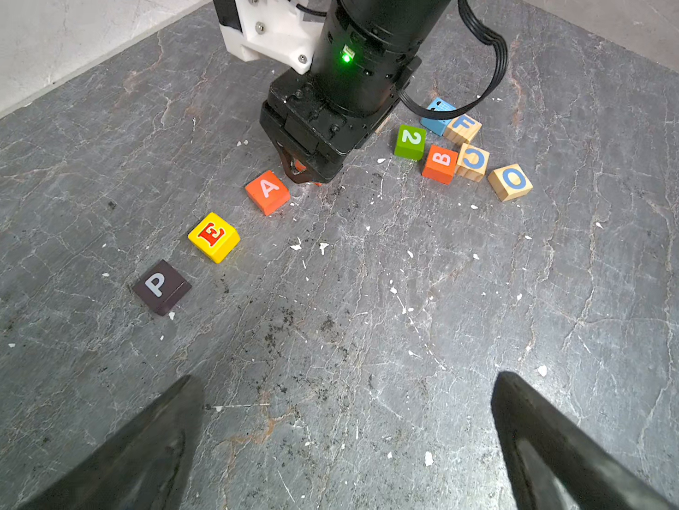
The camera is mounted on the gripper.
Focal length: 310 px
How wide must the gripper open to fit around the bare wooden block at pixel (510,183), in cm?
Around 3cm across.
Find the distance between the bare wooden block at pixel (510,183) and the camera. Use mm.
It's about 312mm away.
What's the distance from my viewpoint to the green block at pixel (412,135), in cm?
Estimated at 33cm.
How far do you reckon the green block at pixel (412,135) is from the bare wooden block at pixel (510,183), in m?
That's roughly 0.11m.
